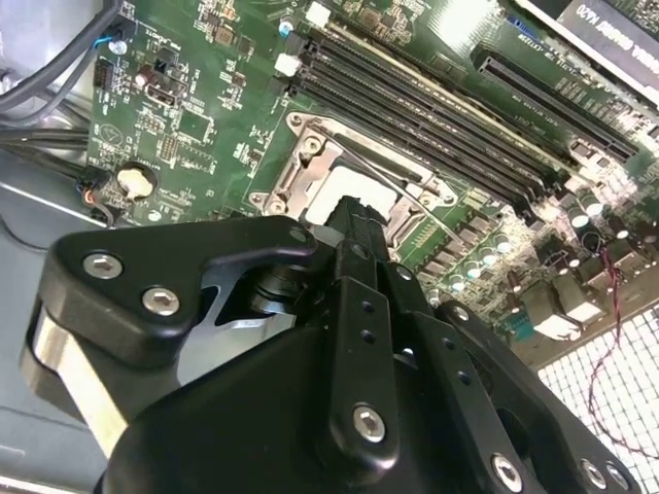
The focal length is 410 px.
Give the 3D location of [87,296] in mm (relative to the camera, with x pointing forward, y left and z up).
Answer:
(64, 38, -8)

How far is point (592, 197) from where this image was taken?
21.6cm

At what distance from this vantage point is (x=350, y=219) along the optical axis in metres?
0.14

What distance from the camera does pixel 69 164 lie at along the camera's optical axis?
0.26 m

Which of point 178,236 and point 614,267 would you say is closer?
point 178,236

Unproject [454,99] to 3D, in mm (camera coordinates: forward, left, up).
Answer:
(187, -59, 67)

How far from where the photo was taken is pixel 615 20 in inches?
4.07

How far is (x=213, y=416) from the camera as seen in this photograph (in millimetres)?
60

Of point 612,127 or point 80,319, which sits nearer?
point 80,319

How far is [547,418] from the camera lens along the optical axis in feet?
0.29

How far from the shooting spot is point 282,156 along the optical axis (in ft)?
0.72

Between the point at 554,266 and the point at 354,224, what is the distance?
0.17 m

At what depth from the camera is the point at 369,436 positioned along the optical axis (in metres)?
0.06

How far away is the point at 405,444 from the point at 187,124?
0.630 ft

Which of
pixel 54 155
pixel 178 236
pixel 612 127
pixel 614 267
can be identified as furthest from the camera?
pixel 54 155

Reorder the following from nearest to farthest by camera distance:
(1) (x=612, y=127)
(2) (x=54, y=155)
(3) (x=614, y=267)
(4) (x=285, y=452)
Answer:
(4) (x=285, y=452) < (1) (x=612, y=127) < (3) (x=614, y=267) < (2) (x=54, y=155)

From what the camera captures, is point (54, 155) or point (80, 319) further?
point (54, 155)

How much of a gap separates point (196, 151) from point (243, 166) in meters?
0.03

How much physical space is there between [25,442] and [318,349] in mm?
163

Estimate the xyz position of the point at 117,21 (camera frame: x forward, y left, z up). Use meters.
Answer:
(0.177, 0.092, 0.099)

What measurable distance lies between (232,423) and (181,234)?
0.143 feet

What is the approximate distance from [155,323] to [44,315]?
0.02 m

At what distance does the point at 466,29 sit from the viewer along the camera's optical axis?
16.9 cm
